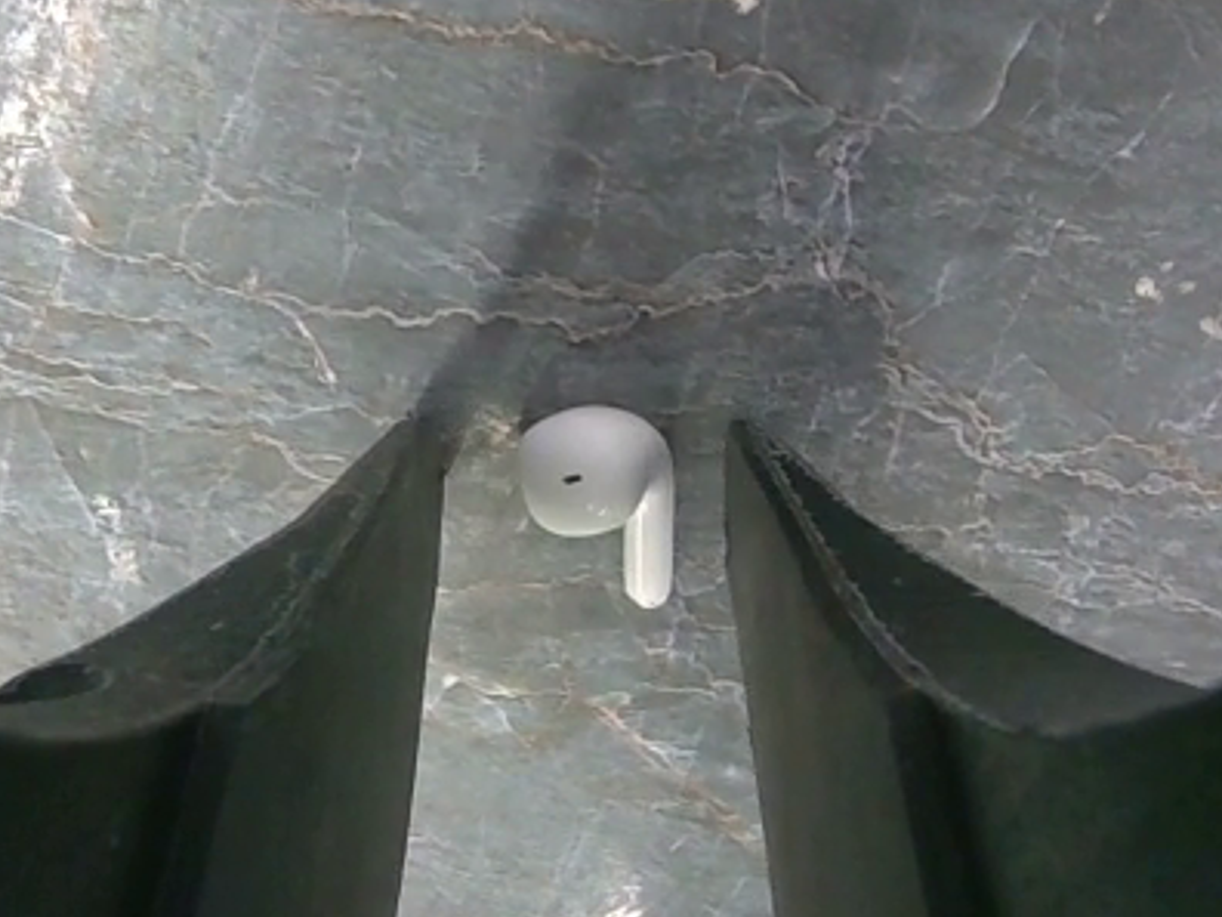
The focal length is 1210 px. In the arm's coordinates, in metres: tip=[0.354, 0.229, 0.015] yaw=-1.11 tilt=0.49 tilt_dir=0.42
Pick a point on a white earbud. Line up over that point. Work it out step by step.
White earbud: pixel (594, 464)
Spot straight below the gripper: (583, 451)
Error right in the image ≈ 0.001 m
Error up in the image ≈ 0.000 m
Image right, in the arm's axes = (cos(yaw), sin(yaw)) = (cos(-1.11), sin(-1.11)) = (0.445, -0.896)
Image up, in the arm's axes = (-sin(yaw), cos(yaw)) = (0.896, 0.445)
Move = error right · image right + error up · image up = 0.001 · (0.445, -0.896) + 0.000 · (0.896, 0.445) = (0.000, -0.001) m
Target = tip + move = (0.354, 0.229) + (0.000, -0.001) = (0.354, 0.228) m
Distance to move = √(0.000² + (-0.001)²) = 0.001 m
Lined up before the move (within 0.02 m)? 0.001 < 0.02, so yes
